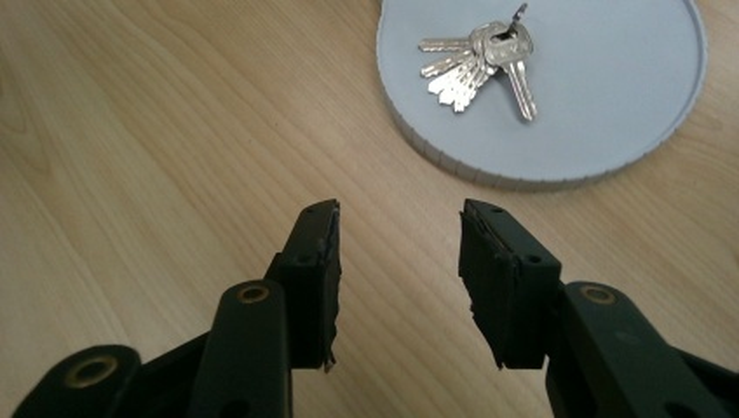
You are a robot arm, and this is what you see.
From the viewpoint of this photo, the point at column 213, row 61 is 24.2 cm away.
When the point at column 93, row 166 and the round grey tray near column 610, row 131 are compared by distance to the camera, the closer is the round grey tray near column 610, row 131.
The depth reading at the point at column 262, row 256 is 20.0 cm.
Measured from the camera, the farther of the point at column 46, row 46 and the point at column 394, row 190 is the point at column 46, row 46.
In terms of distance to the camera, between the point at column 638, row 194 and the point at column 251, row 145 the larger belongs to the point at column 251, row 145.
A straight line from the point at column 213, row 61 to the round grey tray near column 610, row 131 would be 23.4 cm long.
